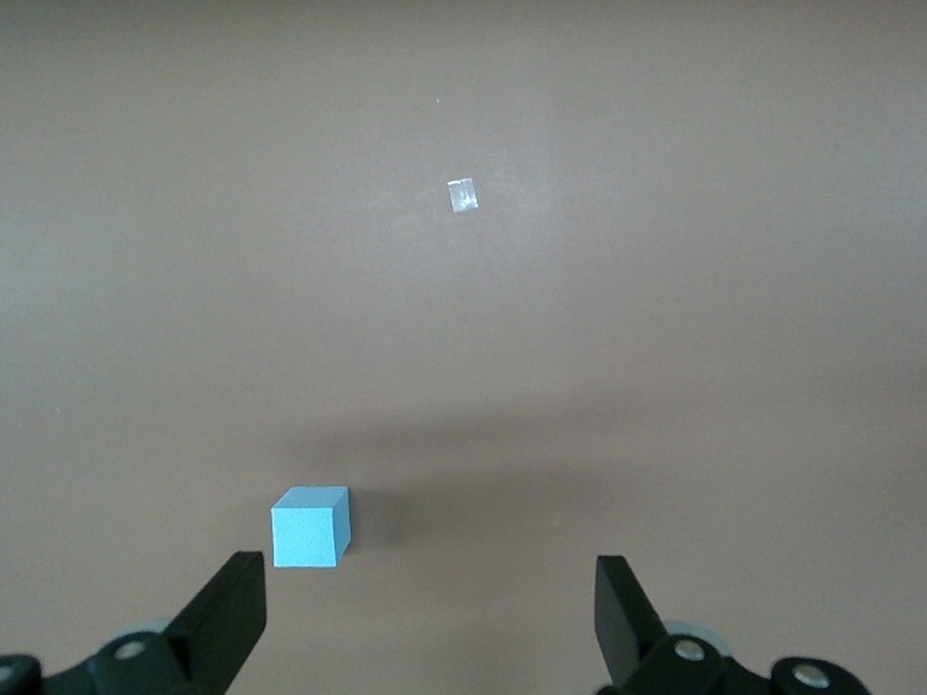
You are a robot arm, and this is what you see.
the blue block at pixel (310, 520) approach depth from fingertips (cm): 36
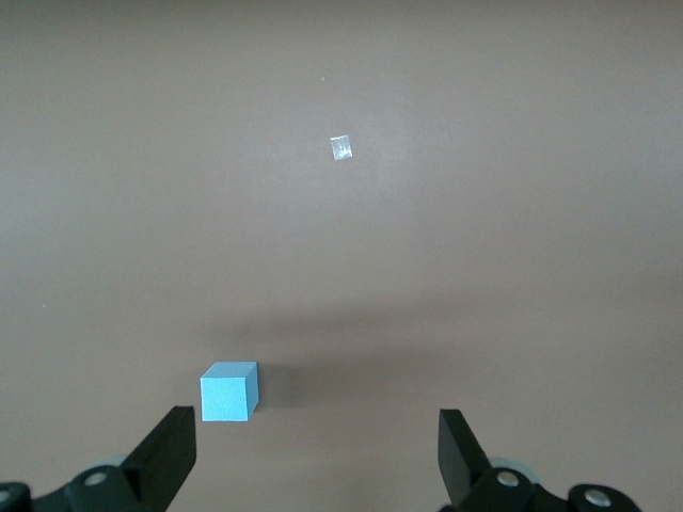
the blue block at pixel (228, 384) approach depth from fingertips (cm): 35
